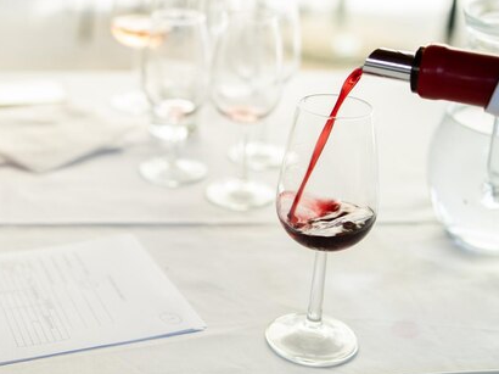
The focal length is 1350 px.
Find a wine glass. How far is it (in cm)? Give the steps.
Position in the image: (325, 215)
Edge pixels: (310, 366), (335, 95)
Size in pixels = √((335 - 310)² + (366 - 95)²) = 272 px
True size ≈ 18.9 cm
Depth = focal length × true size / size in pixels = 1350 × 18.9 / 272 = 93.8 cm
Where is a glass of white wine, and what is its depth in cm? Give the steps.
Position in the image: (138, 43)
Edge pixels: (132, 113), (135, 14)
Size in pixels = √((135 - 132)² + (113 - 14)²) = 99 px
True size ≈ 10.7 cm
Depth = focal length × true size / size in pixels = 1350 × 10.7 / 99 = 145.9 cm
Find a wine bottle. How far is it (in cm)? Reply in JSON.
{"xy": [442, 72], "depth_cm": 89.8}
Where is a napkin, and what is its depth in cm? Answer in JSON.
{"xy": [48, 135], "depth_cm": 130.0}
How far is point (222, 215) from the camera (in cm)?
115.3
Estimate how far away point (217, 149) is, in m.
1.297
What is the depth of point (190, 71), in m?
1.201
